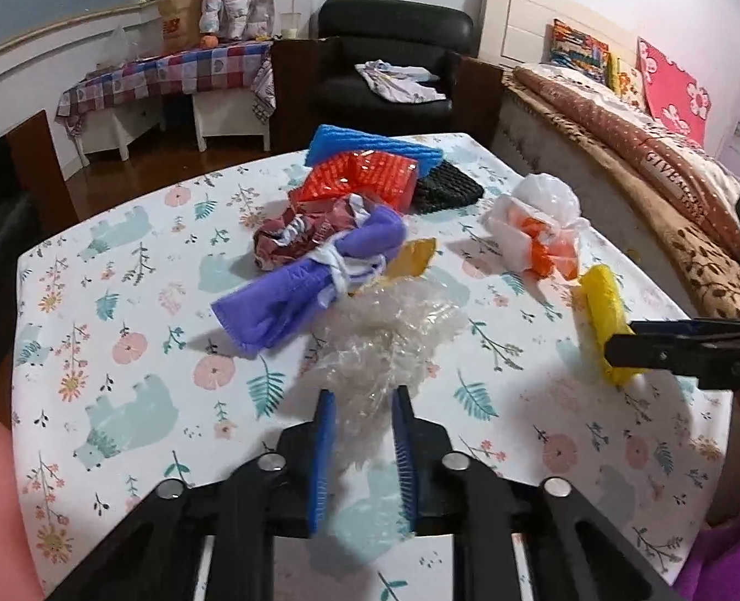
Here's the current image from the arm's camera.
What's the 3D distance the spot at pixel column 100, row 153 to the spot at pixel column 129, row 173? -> Close to 51.1 centimetres.
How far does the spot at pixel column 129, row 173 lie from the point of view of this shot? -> Its depth is about 127.2 centimetres.
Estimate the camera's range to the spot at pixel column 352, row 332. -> 14.4 centimetres.
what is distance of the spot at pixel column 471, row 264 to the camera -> The camera is 23.2 centimetres from the spot at pixel column 471, row 264.
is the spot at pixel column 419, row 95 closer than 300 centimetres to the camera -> Yes
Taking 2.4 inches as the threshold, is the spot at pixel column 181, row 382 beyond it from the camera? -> Yes
